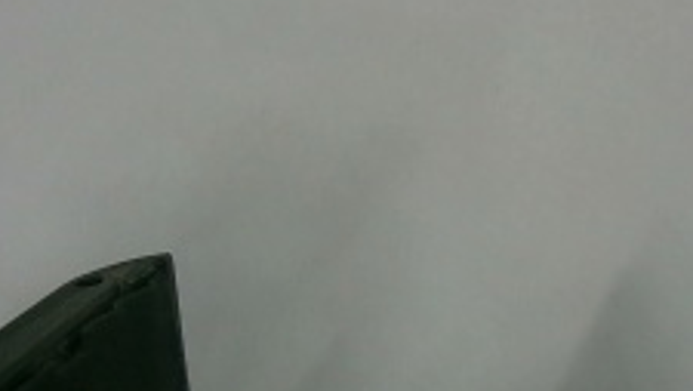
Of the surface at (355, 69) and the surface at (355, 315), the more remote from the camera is the surface at (355, 69).
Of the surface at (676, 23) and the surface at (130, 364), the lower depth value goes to the surface at (130, 364).
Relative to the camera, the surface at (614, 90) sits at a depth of 16.2 cm.
